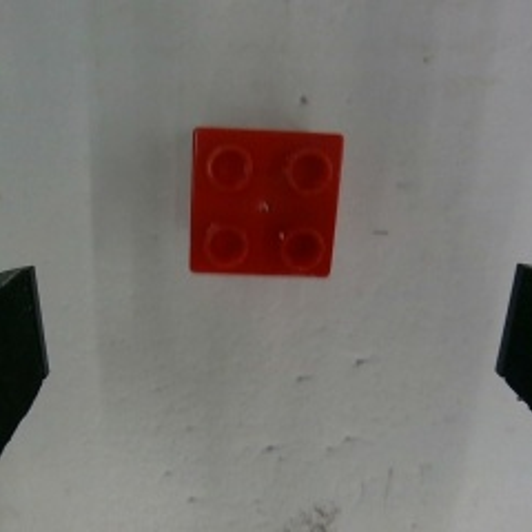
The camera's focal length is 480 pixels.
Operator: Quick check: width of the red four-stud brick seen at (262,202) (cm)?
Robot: It measures about 3.0 cm.
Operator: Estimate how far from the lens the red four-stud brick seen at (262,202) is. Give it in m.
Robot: Its depth is about 0.099 m.
